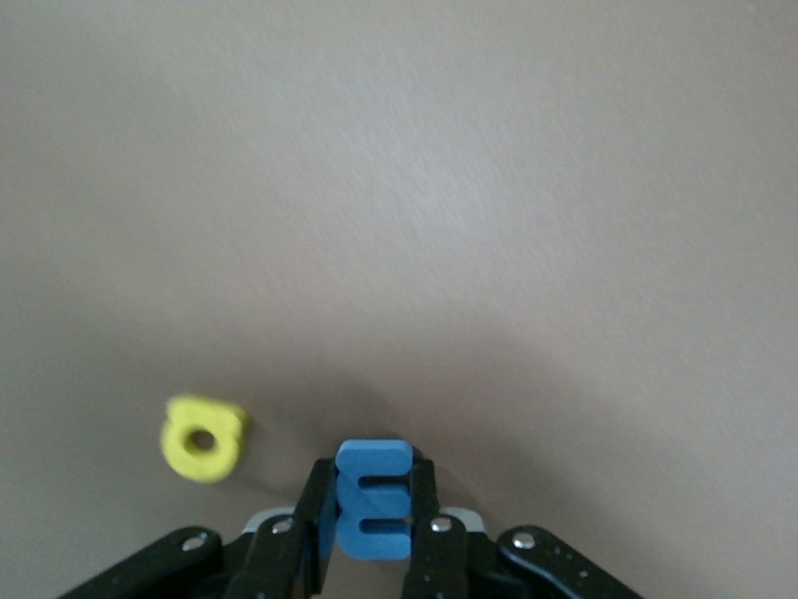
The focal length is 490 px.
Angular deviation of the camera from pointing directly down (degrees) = 4
